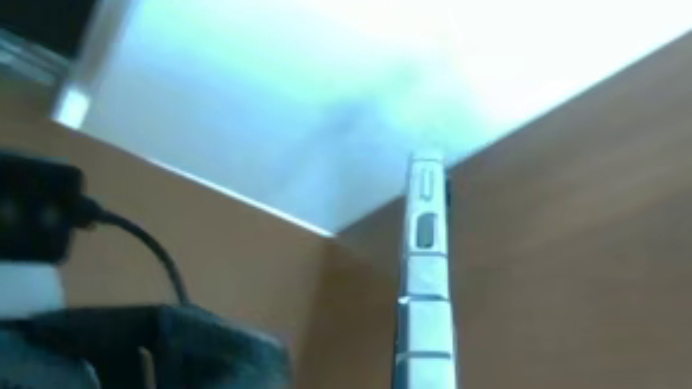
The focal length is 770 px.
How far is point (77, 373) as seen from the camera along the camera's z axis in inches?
9.36

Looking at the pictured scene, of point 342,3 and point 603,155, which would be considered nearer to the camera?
point 603,155

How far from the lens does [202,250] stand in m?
1.04

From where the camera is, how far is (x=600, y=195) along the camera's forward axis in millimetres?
611

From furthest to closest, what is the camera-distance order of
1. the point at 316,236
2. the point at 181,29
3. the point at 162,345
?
1. the point at 316,236
2. the point at 181,29
3. the point at 162,345

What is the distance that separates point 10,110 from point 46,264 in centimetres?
72.1

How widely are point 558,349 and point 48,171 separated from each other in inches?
15.42

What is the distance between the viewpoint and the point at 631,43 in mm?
638

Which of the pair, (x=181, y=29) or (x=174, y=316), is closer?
(x=174, y=316)

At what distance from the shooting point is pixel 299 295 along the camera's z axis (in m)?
1.08

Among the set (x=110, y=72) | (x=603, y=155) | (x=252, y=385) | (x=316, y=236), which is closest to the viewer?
(x=252, y=385)

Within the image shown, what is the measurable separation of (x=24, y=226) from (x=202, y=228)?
2.396ft

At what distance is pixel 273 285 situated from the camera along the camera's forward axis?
42.03 inches

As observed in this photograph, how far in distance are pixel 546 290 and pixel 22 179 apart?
42.3cm

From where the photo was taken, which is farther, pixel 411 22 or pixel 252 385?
pixel 411 22

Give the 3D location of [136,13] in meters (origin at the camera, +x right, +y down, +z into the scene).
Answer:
(-0.201, -0.174, 0.803)

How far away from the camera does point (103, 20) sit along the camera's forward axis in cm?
84.7

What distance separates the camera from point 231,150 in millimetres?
991

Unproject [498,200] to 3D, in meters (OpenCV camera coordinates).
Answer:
(0.152, 0.006, 0.754)

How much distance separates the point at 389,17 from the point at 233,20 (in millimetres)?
160

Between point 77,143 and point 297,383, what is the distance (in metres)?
0.41

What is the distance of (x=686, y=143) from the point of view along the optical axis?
0.55 m

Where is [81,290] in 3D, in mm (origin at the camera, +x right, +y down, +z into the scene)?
(-305, 115, 934)
